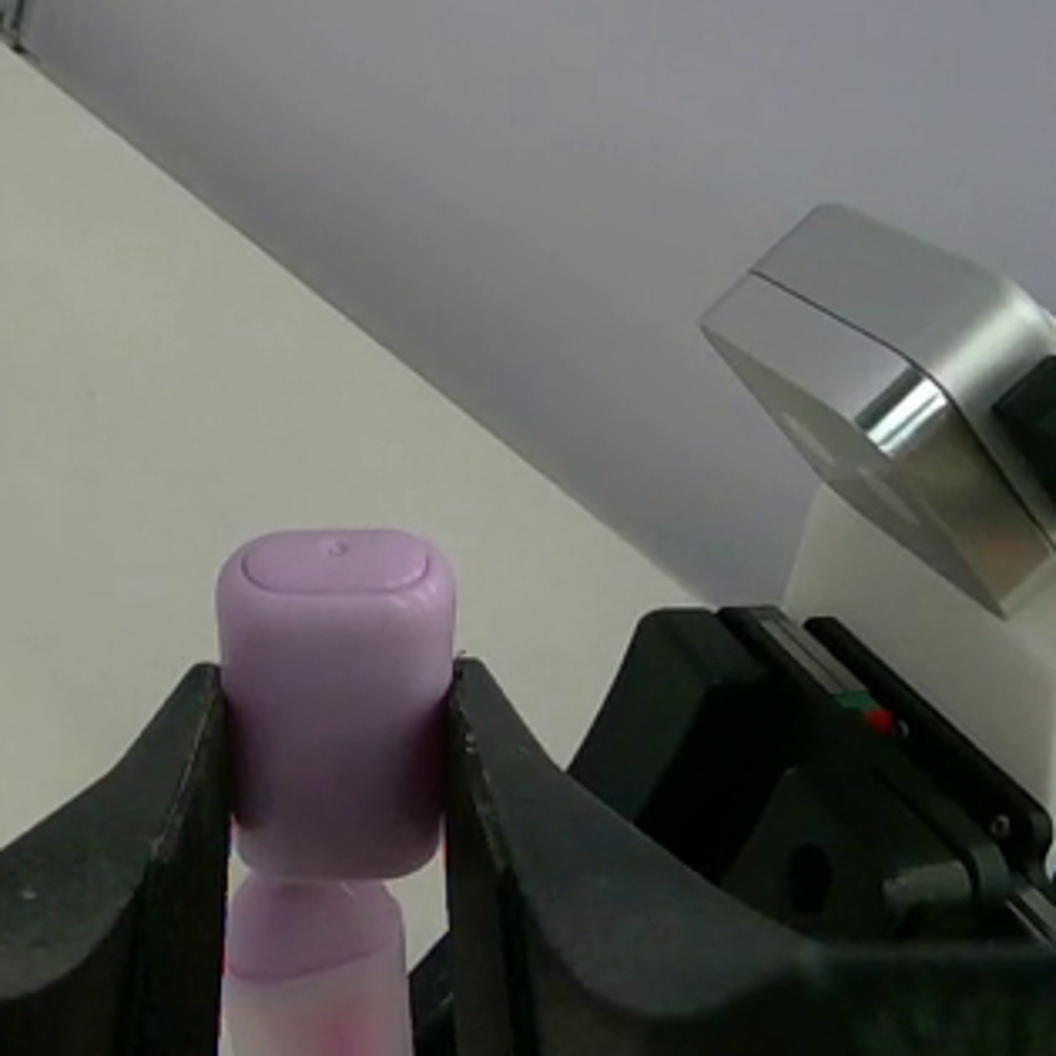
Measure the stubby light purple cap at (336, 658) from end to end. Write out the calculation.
Real size ≈ 3.8 cm
Endpoints: (336, 531), (336, 880)
Size in pixels = 880 − 531 = 349 px
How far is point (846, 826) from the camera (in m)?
0.151
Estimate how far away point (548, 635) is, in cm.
64.4
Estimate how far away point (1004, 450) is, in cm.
14.1
